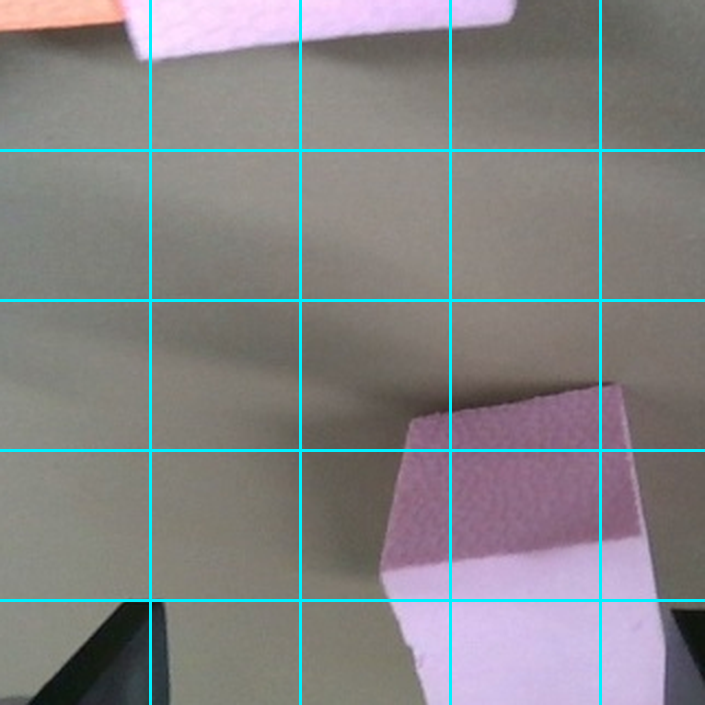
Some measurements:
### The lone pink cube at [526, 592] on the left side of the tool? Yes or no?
no

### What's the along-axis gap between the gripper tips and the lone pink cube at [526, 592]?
The lone pink cube at [526, 592] is 0.024 m ahead.

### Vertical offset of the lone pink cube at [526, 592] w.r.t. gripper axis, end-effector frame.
Offset is 0.002 m up.

